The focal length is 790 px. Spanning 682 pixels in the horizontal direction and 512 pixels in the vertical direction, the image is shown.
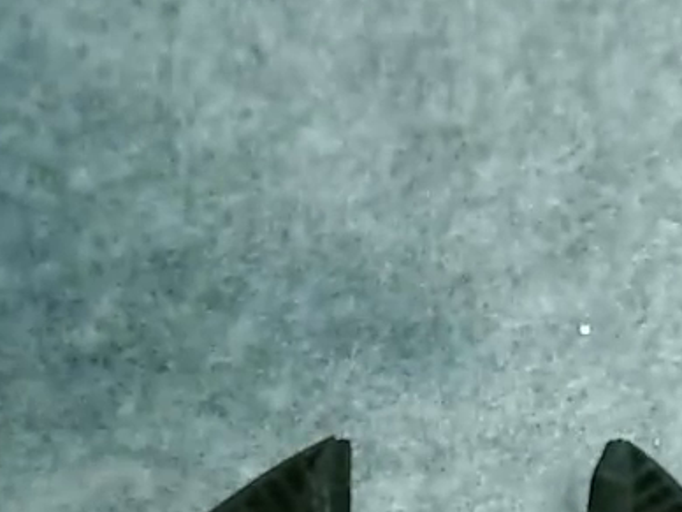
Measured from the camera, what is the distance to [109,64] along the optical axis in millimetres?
147

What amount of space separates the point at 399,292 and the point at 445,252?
0.011 m

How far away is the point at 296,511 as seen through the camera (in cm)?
10.8

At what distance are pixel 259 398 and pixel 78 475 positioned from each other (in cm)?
3.8

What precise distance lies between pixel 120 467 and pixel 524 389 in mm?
79

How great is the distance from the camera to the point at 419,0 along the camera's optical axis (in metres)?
0.142

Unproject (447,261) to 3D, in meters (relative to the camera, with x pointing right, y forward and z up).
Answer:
(0.020, 0.147, -0.001)

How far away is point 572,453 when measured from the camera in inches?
5.84

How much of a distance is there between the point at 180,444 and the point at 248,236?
42mm

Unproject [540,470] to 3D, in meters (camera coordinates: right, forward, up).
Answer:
(0.039, 0.149, -0.042)

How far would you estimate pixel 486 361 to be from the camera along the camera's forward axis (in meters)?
0.148

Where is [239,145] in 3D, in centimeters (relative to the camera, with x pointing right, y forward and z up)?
(-1.8, 14.7, 2.0)

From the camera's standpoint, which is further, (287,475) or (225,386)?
(225,386)

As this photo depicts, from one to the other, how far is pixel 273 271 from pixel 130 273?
2.6 cm

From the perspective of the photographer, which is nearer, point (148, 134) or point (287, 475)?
point (287, 475)

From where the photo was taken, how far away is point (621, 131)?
0.142 metres

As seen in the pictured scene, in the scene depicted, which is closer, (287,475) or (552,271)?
(287,475)

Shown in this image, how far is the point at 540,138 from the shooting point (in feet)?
0.470

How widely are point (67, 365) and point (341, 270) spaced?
55 mm

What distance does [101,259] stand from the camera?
5.95 inches

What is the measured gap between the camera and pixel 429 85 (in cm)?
14.4
